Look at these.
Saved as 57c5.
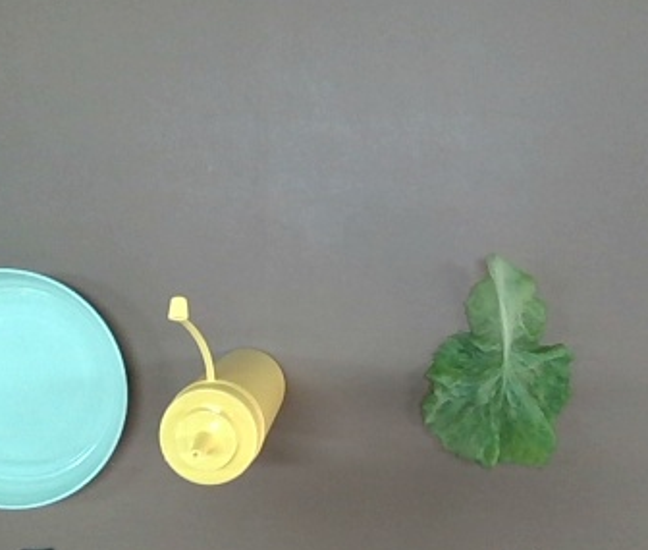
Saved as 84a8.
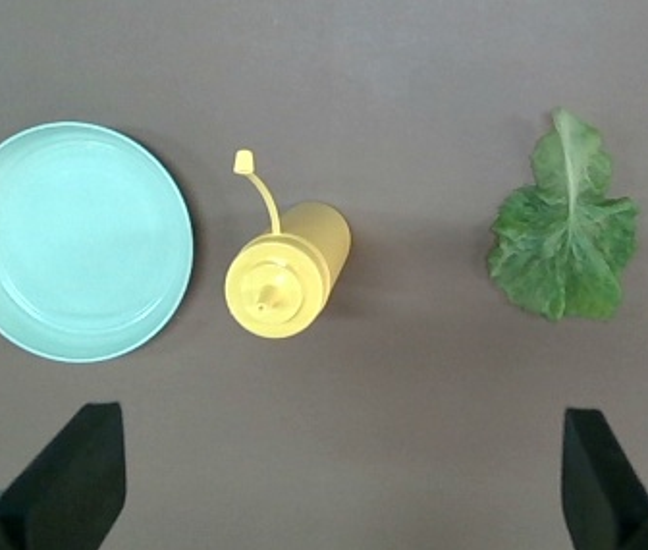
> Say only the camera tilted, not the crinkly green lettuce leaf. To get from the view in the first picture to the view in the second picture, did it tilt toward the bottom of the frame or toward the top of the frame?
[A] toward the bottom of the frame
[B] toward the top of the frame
[A] toward the bottom of the frame
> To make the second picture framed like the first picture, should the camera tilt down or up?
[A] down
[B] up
[B] up
